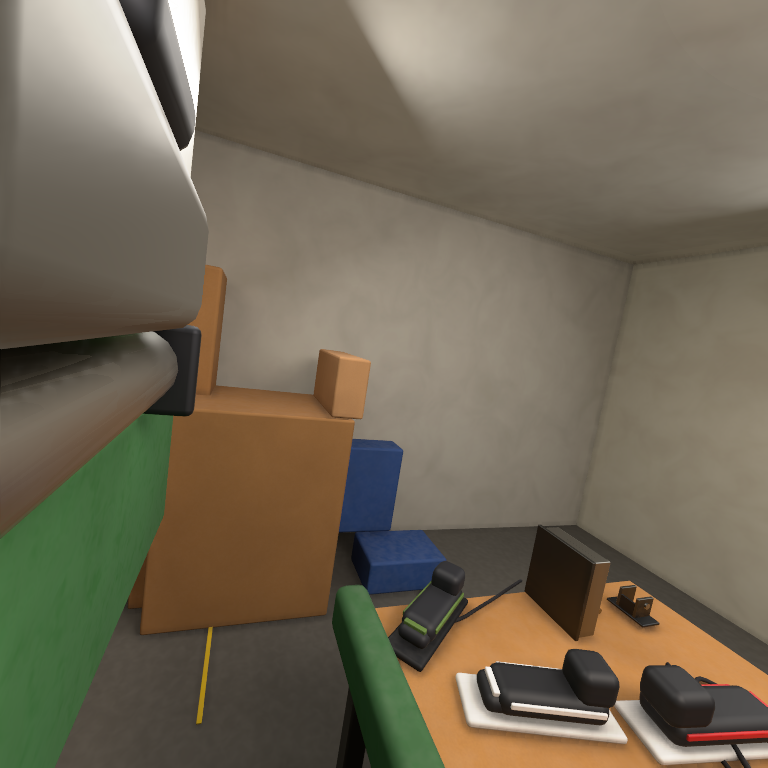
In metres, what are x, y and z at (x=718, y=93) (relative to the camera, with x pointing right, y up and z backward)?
(1.256, 1.091, -1.425)

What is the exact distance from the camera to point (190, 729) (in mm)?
1473

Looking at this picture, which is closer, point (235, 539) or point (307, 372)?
point (235, 539)

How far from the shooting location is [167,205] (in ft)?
1.346

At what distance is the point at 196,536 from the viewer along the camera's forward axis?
1860 mm

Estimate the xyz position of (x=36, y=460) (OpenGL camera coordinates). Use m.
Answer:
(-0.278, -0.061, -0.304)

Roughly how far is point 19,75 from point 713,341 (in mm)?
3972

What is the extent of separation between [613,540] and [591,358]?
5.725 ft

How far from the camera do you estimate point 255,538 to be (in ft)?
6.429

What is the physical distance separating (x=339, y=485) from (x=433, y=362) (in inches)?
57.37

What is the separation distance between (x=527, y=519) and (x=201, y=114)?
4111mm

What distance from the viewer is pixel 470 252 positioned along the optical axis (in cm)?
310.2

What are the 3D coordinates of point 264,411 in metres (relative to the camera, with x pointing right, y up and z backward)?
(-0.609, -0.140, -1.933)

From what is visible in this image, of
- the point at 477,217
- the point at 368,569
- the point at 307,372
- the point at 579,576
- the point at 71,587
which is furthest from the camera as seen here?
the point at 477,217

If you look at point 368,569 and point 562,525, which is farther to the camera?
point 562,525

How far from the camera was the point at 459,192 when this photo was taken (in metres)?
2.662

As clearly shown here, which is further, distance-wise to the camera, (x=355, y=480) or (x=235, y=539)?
(x=355, y=480)

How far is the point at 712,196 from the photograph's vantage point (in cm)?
218.2

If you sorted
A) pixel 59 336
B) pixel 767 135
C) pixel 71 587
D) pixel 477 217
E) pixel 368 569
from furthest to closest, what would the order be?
pixel 477 217, pixel 368 569, pixel 767 135, pixel 71 587, pixel 59 336

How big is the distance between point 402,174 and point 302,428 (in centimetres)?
179.9

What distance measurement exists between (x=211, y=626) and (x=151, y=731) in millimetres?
516

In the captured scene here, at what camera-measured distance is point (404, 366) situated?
3.065 metres

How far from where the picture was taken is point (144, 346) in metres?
0.707
